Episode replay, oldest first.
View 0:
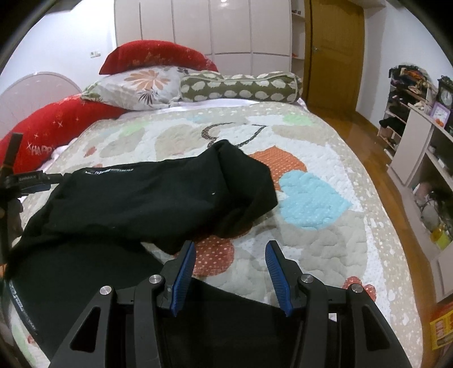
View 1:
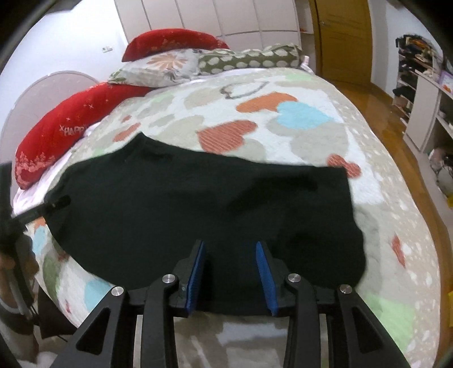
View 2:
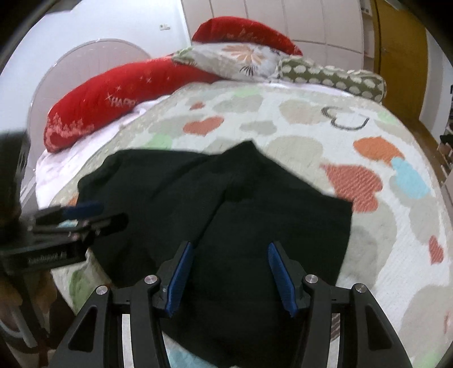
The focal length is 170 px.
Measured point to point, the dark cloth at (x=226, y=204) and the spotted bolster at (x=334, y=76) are 0.61 m apart.
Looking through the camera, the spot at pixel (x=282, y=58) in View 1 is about 0.44 m away.
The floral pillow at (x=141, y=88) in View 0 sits 0.48 m from the camera.
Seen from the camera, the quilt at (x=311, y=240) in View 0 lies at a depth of 0.16 m.
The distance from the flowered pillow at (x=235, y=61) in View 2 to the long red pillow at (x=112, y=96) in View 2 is 0.50 m.
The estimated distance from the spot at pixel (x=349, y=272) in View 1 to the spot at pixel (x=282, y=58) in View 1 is 0.67 m.
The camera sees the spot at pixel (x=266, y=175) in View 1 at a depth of 0.16 m.
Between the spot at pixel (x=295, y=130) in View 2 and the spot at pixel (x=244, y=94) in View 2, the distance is 0.23 m.
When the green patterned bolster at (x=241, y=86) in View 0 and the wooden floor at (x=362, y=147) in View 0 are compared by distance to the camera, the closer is the green patterned bolster.
